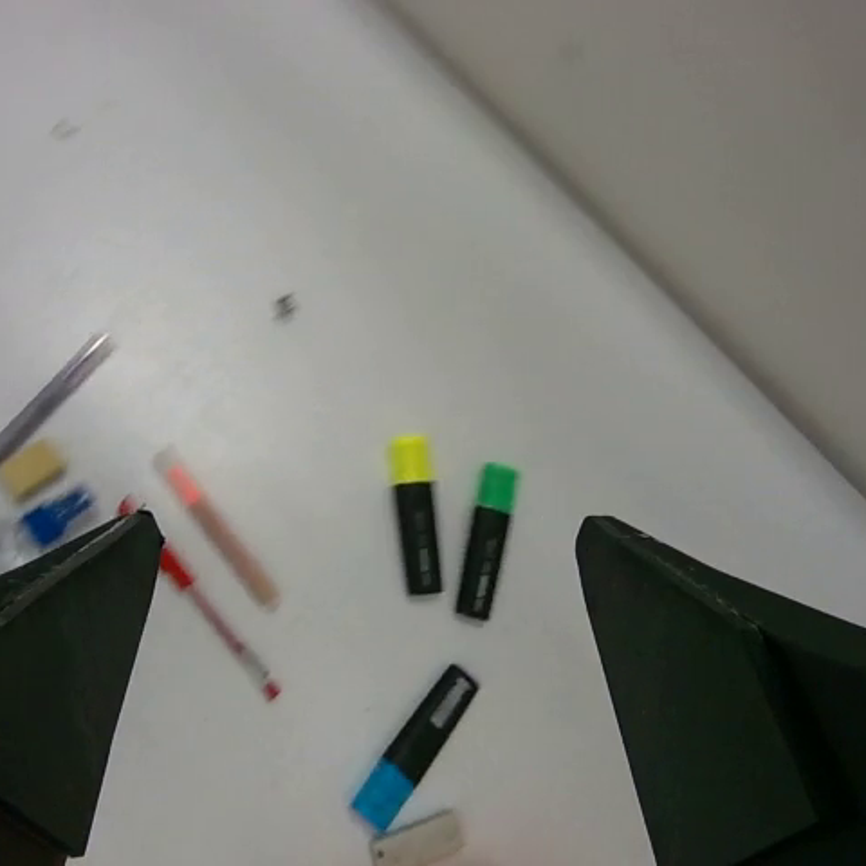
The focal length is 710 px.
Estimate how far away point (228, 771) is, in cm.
40.7
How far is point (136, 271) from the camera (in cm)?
47.6
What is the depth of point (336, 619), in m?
0.45
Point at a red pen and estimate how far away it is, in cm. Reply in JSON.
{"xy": [172, 567], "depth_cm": 42.6}
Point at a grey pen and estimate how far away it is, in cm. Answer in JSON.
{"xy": [18, 432], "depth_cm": 42.4}
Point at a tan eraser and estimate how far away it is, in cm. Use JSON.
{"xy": [35, 468], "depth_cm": 41.5}
